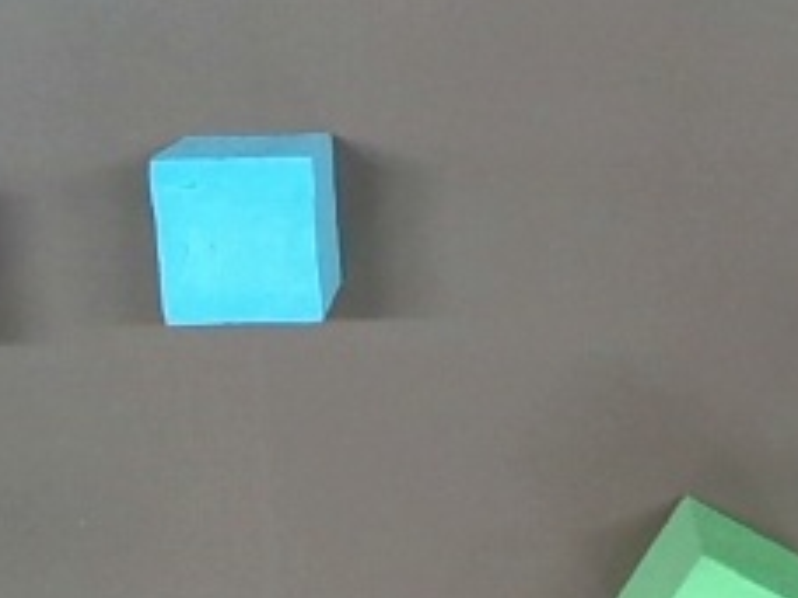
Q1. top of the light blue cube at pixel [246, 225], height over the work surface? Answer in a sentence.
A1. It reaches 6.1 centimeters.

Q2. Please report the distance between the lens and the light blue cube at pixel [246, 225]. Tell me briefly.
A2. About 48.8 centimeters.

